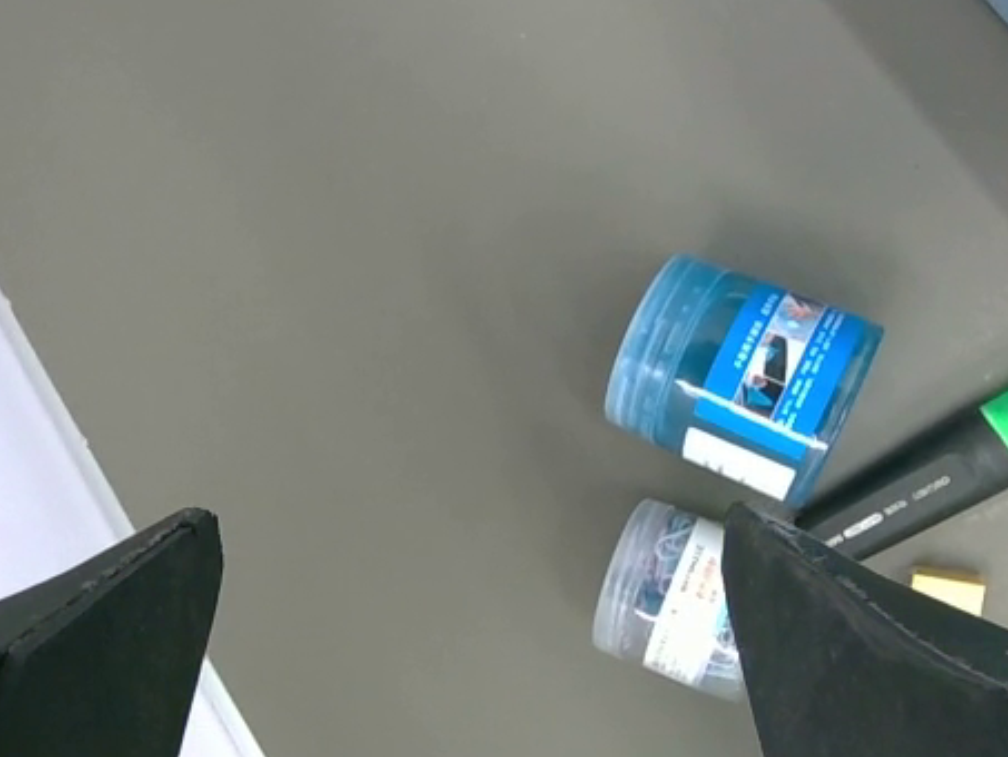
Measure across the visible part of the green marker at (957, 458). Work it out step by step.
Physical size ≈ 2.9 cm
Edges: (939, 423), (981, 501)
Size in the image = √((981 - 939)² + (501 - 423)²) = 89 px
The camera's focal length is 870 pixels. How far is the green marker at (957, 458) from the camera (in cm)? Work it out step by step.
Depth = focal length · physical size / size in the image = 870 · 2.9 / 89 = 28.3 cm
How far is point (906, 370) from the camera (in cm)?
30.2
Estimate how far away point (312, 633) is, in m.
0.438
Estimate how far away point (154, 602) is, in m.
0.120
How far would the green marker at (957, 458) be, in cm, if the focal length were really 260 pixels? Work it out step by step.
Depth = focal length · physical size / size in the image = 260 · 2.9 / 89 = 8.5 cm
